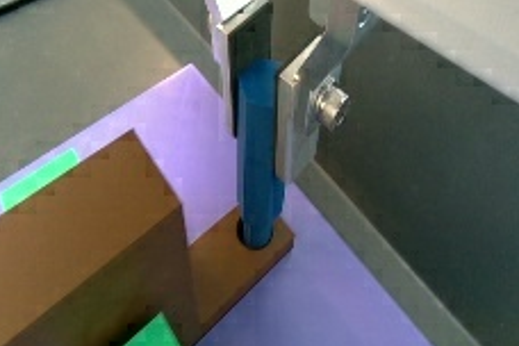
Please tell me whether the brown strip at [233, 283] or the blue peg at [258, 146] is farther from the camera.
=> Of the brown strip at [233, 283] and the blue peg at [258, 146], the one with the larger depth is the brown strip.
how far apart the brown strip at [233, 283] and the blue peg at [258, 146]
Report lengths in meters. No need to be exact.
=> Between the brown strip at [233, 283] and the blue peg at [258, 146], the distance is 0.06 meters.
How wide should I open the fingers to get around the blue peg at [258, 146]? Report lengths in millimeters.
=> A grasp on the blue peg at [258, 146] requires a jaw opening of about 16 millimeters.
